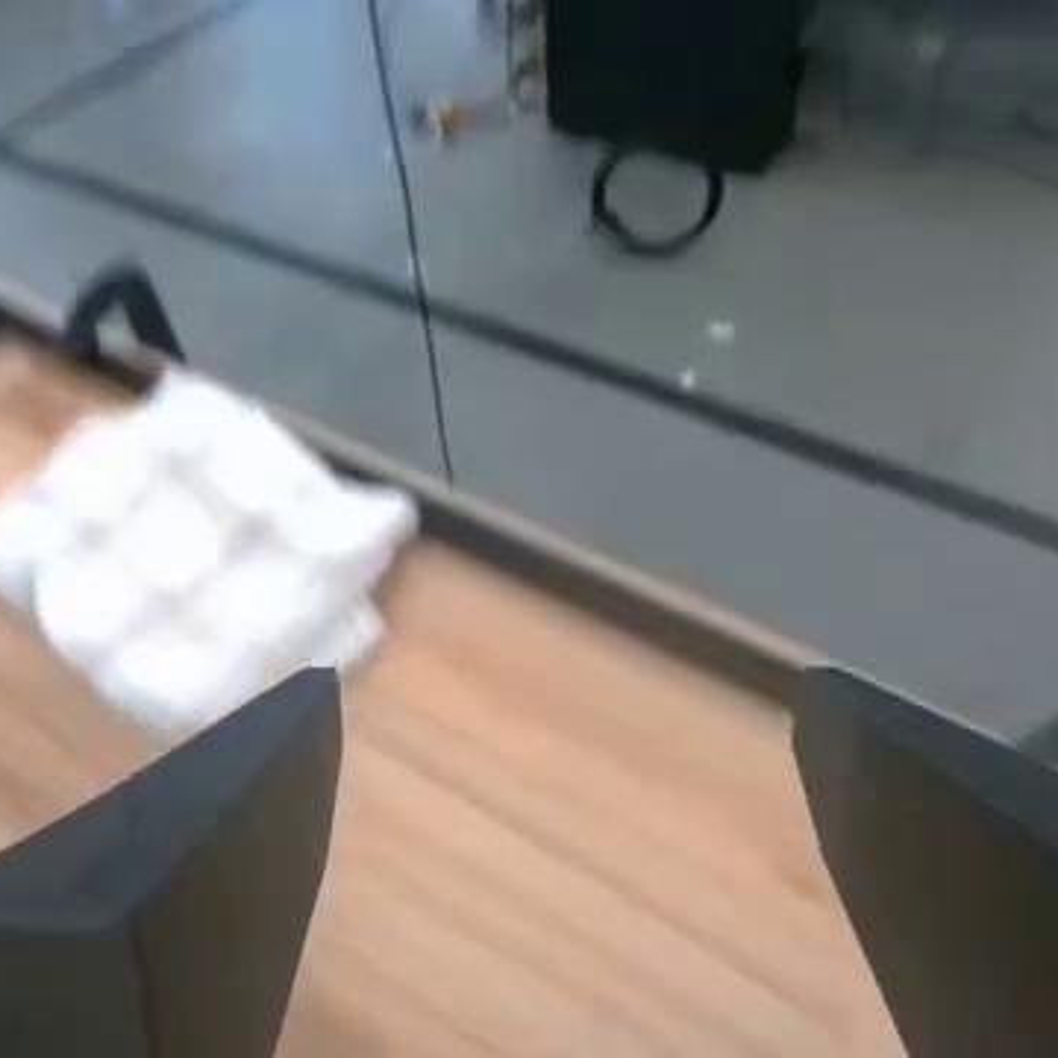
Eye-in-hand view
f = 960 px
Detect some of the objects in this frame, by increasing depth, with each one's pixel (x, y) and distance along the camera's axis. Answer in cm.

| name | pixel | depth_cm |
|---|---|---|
| black cable loop | [603, 218] | 218.3 |
| black box | [703, 83] | 224.7 |

